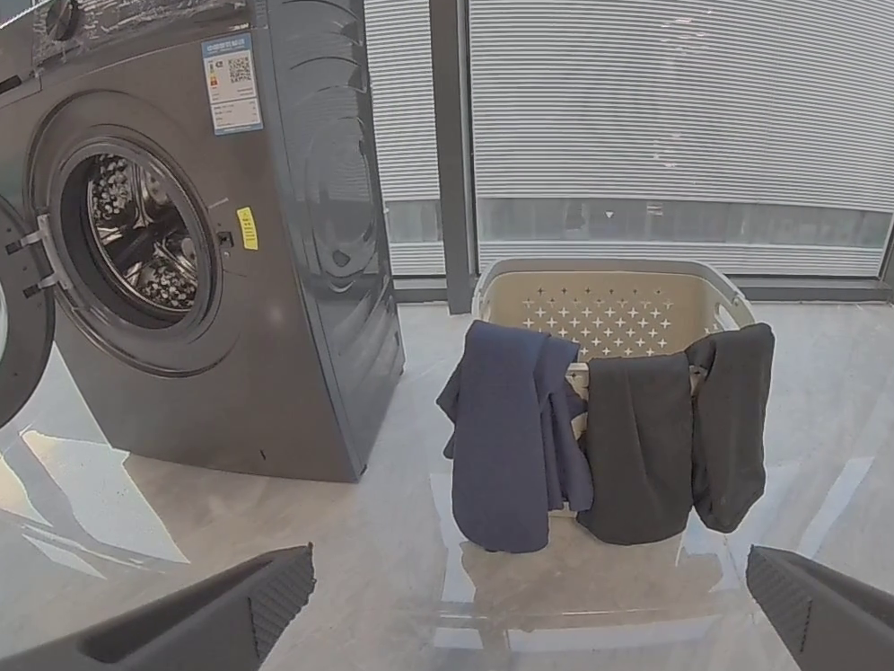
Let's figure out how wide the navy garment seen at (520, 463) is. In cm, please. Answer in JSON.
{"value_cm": 16.2}
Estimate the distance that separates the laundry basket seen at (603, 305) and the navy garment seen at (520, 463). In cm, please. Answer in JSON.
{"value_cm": 33.7}
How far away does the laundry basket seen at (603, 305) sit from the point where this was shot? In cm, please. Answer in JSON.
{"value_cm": 79.3}
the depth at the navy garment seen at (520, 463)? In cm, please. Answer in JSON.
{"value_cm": 56.6}
